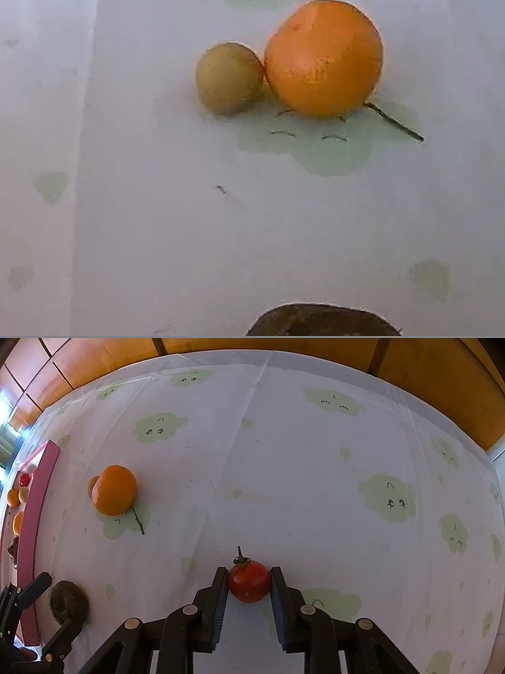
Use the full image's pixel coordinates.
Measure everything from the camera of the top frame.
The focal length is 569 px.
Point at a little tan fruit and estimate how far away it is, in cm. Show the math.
Location: (230, 77)
Edge pixels: (229, 42), (229, 114)
Span in the image = 114 − 42 = 72 px
Real span ≈ 2.5 cm
Distance = focal length × real span ÷ span in the image = 569 × 2.5 ÷ 72 = 19.8 cm
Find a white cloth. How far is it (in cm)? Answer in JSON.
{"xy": [457, 242], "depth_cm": 16.9}
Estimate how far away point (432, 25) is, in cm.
24.0
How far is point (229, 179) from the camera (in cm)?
17.6
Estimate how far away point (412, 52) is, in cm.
22.6
